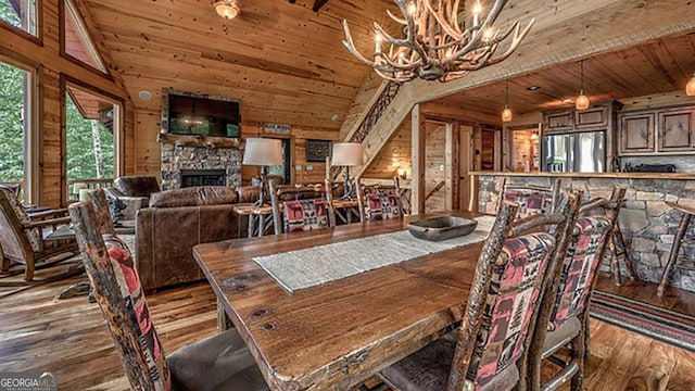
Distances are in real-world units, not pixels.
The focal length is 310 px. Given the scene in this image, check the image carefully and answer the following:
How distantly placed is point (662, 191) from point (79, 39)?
25.2 ft

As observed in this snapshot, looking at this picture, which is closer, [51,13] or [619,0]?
[619,0]

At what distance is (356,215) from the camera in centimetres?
395

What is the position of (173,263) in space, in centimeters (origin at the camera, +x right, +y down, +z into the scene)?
(-159, 62, 285)

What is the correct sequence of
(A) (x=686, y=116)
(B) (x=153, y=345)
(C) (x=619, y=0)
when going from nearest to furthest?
1. (B) (x=153, y=345)
2. (C) (x=619, y=0)
3. (A) (x=686, y=116)

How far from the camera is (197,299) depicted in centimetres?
271

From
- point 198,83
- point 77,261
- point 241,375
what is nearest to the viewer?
point 241,375

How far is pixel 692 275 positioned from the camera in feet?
9.14

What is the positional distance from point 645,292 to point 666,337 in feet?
3.04

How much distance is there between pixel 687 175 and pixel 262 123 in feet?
23.8

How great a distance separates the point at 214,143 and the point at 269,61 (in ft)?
6.86

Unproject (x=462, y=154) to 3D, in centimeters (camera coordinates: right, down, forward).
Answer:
(236, -84, 643)

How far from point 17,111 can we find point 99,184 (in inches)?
74.6

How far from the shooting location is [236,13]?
4.53m

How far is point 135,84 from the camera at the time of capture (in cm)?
591

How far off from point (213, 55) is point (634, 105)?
757cm

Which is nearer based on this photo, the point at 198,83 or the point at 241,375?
the point at 241,375

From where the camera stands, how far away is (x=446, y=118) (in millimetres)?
5914

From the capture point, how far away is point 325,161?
27.5 ft

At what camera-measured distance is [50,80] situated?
3998mm

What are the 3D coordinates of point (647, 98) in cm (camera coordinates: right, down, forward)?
(499, -162, 520)

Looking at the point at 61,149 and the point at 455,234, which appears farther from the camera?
the point at 61,149

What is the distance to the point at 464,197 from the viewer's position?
21.5ft
